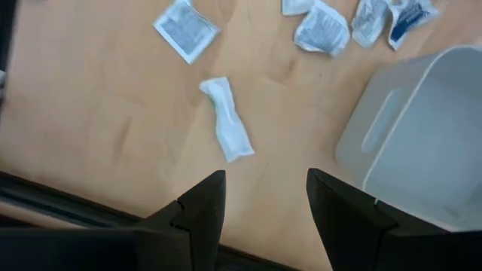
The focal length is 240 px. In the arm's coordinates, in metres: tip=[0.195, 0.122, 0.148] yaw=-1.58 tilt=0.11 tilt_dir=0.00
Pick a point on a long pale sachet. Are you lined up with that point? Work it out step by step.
Long pale sachet: at (227, 129)
Spot straight below the gripper: (252, 119)
Error right in the picture ≈ -0.026 m
Error up in the picture ≈ -0.009 m
Picture right, in the arm's axes = (cos(yaw), sin(yaw)) = (cos(-1.58), sin(-1.58)) = (-0.009, -1.000)
Picture up, in the arm's axes = (-sin(yaw), cos(yaw)) = (1.000, -0.009)
Move = error right × picture right + error up × picture up = -0.026 × (-0.009, -1.000) + (-0.009) × (1.000, -0.009) = (-0.009, 0.026) m
Target = tip + move = (0.195, 0.122) + (-0.009, 0.026) = (0.186, 0.148) m
Length of the move = √((-0.009)² + 0.026²) = 0.028 m
Lined up (within 0.02 m)? 0.028 ≥ 0.02, so no
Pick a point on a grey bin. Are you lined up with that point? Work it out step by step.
Grey bin: at (422, 135)
Spot straight below the gripper: (252, 119)
Error right in the picture ≈ 0.189 m
Error up in the picture ≈ -0.019 m
Picture right, in the arm's axes = (cos(yaw), sin(yaw)) = (cos(-1.58), sin(-1.58)) = (-0.009, -1.000)
Picture up, in the arm's axes = (-sin(yaw), cos(yaw)) = (1.000, -0.009)
Move = error right × picture right + error up × picture up = 0.189 × (-0.009, -1.000) + (-0.019) × (1.000, -0.009) = (-0.021, -0.189) m
Target = tip + move = (0.195, 0.122) + (-0.021, -0.189) = (0.174, -0.067) m
Length of the move = √((-0.021)² + (-0.189)²) = 0.190 m
Lined up (within 0.02 m)? 0.190 ≥ 0.02, so no
